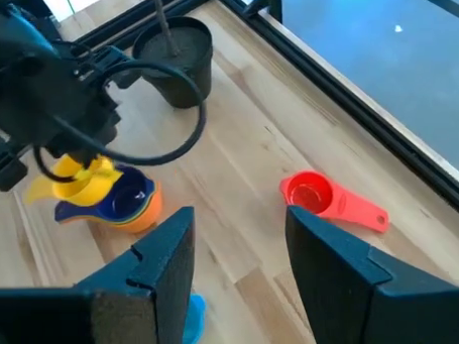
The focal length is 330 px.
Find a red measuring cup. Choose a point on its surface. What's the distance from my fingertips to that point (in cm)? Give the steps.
Where the fingertips would meet: pixel (245, 219), depth: about 10.9 cm
Red measuring cup: pixel (311, 191), depth: about 42.6 cm
Ahead = object depth - fingertip depth = 42.6 - 10.9 = 31.7 cm
Right of the fingertips: about 11.7 cm
Down from the fingertips: about 1.8 cm
Total distance = sqrt(ahead^2 + right^2 + down^2) = sqrt(31.7^2 + 11.7^2 + 1.8^2) = 33.8 cm
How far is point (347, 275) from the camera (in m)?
0.067
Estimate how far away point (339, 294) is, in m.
0.071
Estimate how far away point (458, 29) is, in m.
1.564
